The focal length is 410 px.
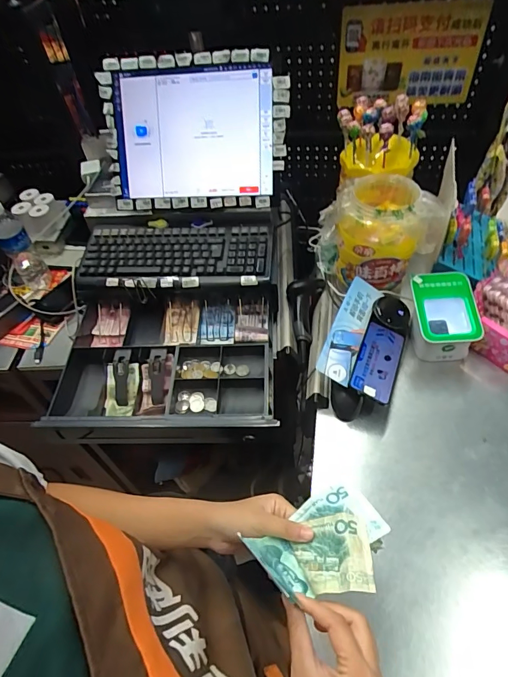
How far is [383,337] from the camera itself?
738 millimetres

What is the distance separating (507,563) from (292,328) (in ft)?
1.638

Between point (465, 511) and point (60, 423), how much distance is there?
63.5 cm

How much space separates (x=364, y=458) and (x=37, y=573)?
517 millimetres

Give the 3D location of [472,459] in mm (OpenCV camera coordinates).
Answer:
(343, 191, 638)

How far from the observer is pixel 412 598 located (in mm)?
532

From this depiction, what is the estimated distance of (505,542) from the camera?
0.555 meters

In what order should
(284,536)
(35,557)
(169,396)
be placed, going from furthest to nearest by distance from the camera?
(169,396)
(284,536)
(35,557)

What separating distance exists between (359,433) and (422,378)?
174 mm

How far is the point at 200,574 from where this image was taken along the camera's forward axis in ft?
1.590

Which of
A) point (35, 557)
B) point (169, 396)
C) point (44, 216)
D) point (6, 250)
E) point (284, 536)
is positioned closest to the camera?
point (35, 557)

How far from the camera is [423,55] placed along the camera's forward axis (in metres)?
0.889

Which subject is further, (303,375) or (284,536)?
(303,375)

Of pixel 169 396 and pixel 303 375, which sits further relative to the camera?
pixel 303 375

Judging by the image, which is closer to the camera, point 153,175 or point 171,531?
point 171,531

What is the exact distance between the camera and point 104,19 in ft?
3.507

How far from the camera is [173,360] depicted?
75.6 centimetres

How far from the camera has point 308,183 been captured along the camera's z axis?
1.188 m

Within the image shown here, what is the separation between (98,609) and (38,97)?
4.132 feet

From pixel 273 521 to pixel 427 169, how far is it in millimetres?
1020

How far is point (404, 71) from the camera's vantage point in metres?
0.927

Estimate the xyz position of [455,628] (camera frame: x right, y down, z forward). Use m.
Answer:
(0.253, 0.363, 0.509)

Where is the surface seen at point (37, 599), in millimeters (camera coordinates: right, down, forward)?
(-128, 154, 240)
